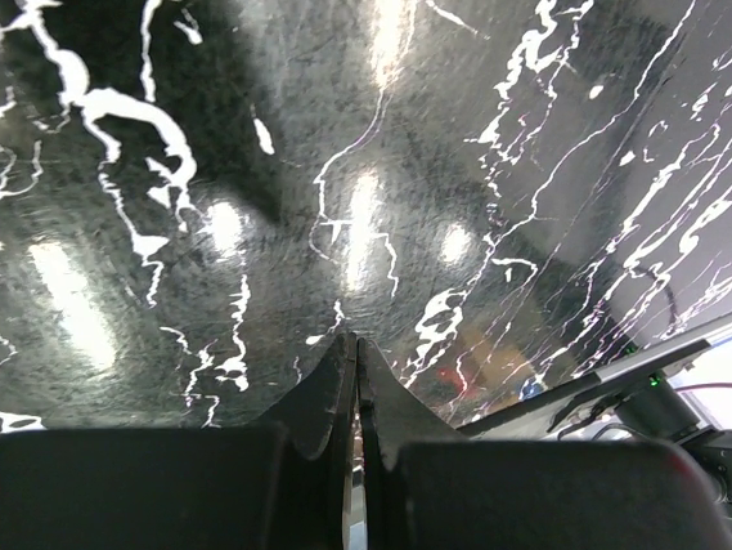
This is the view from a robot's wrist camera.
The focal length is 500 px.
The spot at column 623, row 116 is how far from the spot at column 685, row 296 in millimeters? About 275 mm.
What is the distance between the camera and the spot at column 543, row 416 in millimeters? About 475 mm.
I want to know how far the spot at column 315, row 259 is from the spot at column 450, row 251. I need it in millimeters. About 56 mm, straight-line.
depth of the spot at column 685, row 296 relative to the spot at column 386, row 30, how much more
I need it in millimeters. That's about 274 mm.
